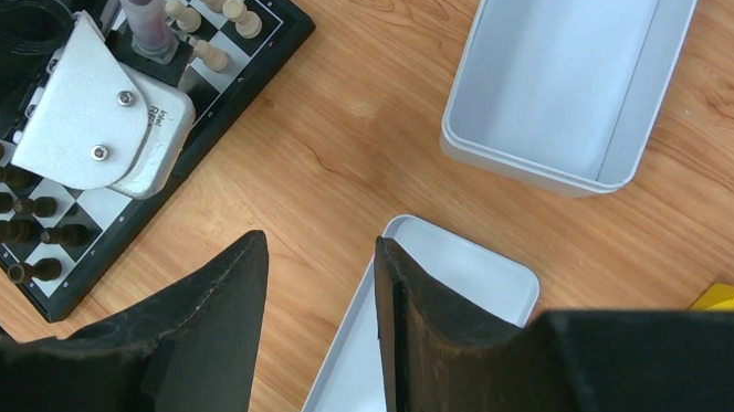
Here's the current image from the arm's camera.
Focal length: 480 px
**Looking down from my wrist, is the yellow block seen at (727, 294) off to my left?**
No.

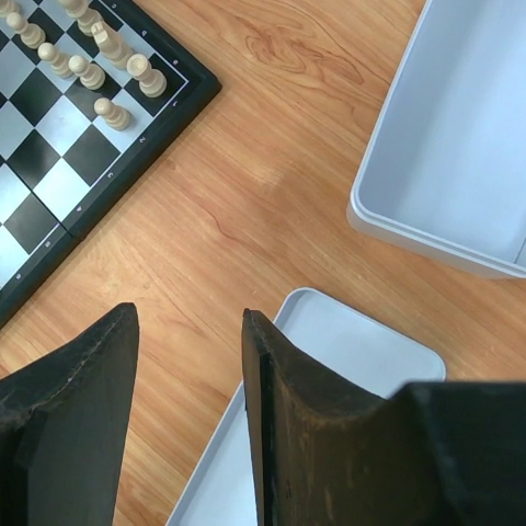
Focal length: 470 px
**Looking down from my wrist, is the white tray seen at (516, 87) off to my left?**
No.

